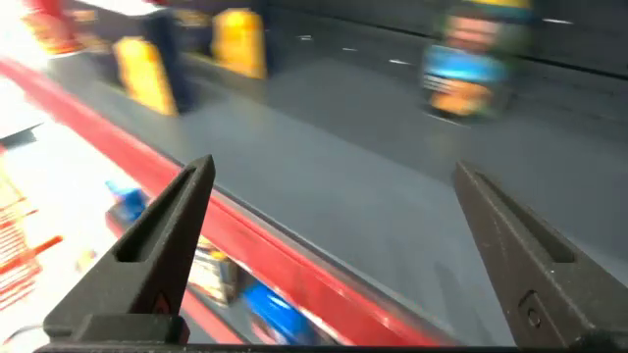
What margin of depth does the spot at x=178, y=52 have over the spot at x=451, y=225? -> Around 9.4 cm, I think.
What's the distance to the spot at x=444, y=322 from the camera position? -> 20.1 cm or so.
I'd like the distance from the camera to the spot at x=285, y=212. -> It's 26.3 cm away.
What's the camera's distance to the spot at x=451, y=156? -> Close to 31.1 cm.
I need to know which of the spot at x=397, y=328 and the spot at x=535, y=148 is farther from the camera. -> My answer is the spot at x=535, y=148.
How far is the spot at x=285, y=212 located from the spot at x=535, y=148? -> About 25.5 cm apart.
